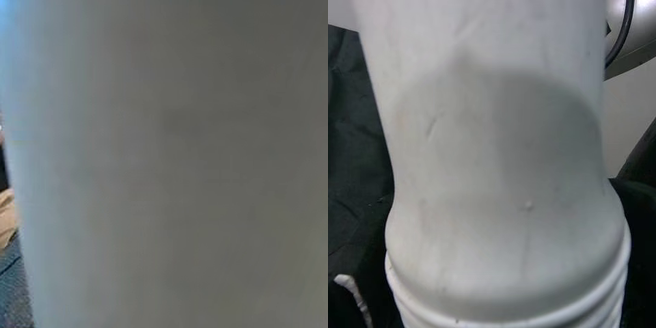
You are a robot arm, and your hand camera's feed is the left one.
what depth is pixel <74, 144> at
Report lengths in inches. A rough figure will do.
2 in
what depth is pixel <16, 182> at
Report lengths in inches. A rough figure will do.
2 in
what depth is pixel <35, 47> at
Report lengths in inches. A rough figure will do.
2 in
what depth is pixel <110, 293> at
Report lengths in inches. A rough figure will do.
2 in
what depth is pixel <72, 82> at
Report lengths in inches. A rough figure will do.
2 in
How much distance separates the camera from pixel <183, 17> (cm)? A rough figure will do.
4 cm
